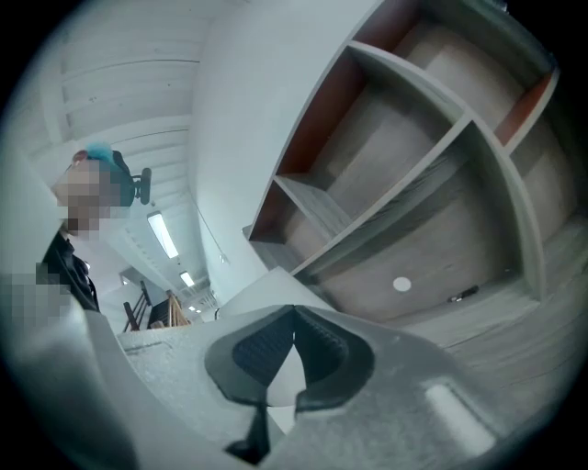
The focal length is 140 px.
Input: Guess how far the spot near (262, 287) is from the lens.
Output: Depth: 200 mm.
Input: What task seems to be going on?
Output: The task isn't clear, but the gripper is near a mostly empty shelving unit, perhaps to pick up or place something there.
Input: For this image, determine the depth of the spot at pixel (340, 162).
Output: The camera is 329 mm from the spot at pixel (340, 162).
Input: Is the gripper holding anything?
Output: No, the gripper doesn't appear to be holding anything.
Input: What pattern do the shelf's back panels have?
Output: A greyish wood grain.
